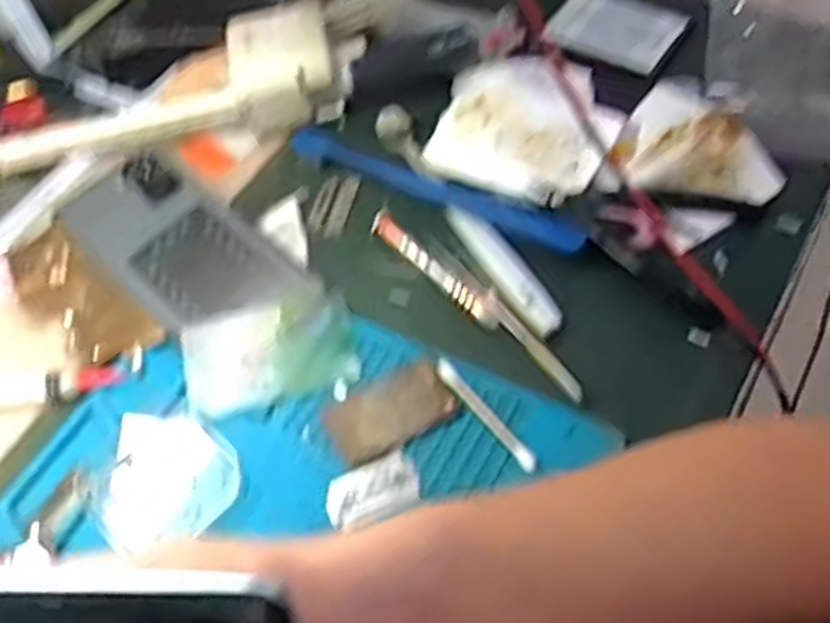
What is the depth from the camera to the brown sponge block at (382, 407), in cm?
42.0
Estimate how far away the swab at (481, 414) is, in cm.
41.3
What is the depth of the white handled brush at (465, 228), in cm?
48.3
